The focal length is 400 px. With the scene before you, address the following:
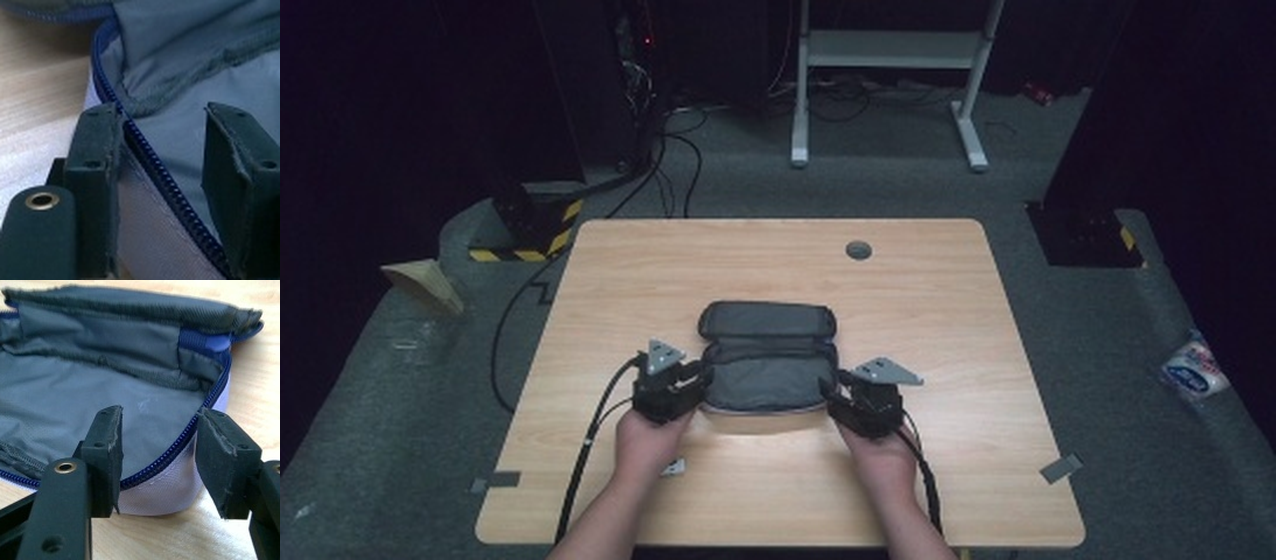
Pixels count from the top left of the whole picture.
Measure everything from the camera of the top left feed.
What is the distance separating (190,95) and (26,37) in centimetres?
7.7

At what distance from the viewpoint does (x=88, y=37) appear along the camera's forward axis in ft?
0.596

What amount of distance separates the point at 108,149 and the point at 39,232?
0.077 ft

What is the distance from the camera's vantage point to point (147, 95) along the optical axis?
0.527 ft

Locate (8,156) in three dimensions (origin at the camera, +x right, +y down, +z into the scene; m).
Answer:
(-0.048, 0.006, 0.144)

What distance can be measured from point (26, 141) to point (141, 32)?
59 mm

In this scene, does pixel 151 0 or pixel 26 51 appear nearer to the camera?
pixel 151 0

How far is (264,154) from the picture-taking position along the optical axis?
0.253ft

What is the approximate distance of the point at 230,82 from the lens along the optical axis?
0.170 meters

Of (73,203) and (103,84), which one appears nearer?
(73,203)

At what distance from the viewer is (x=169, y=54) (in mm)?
165

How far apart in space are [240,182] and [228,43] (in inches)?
4.47

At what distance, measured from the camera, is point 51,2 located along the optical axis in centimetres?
13.4

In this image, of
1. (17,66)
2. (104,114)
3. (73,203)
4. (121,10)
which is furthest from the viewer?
(17,66)

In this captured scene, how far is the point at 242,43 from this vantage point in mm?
179

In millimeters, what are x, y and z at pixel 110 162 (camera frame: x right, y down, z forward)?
(-6, 4, 78)

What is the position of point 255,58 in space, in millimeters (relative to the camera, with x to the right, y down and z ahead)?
(51, -36, 179)

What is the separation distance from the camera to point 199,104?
162mm

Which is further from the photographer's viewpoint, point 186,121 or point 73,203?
point 186,121

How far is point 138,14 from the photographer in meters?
0.145

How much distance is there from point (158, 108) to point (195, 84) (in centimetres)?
2.1

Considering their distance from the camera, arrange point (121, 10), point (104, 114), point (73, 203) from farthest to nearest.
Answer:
1. point (121, 10)
2. point (104, 114)
3. point (73, 203)

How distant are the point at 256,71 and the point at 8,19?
0.115 m
